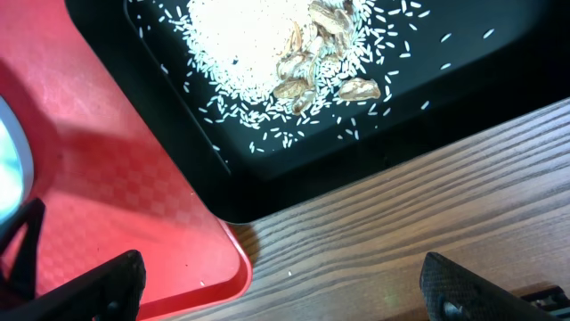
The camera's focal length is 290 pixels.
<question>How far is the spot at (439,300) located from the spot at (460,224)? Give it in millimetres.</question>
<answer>186 mm.</answer>
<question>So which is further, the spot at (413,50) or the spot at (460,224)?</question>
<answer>The spot at (460,224).</answer>
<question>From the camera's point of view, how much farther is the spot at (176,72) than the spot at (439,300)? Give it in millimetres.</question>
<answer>126 mm.</answer>
